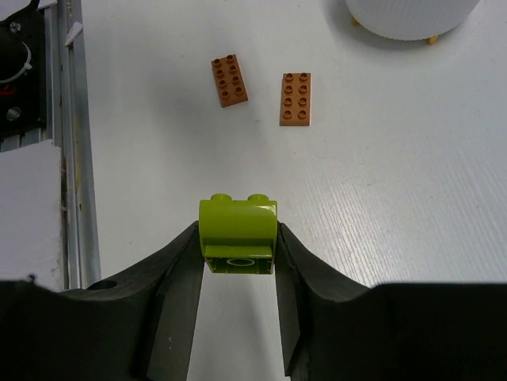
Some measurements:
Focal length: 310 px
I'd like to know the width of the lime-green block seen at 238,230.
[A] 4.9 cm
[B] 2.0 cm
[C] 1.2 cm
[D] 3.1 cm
[D]
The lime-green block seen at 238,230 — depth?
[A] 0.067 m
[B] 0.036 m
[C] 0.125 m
[C]
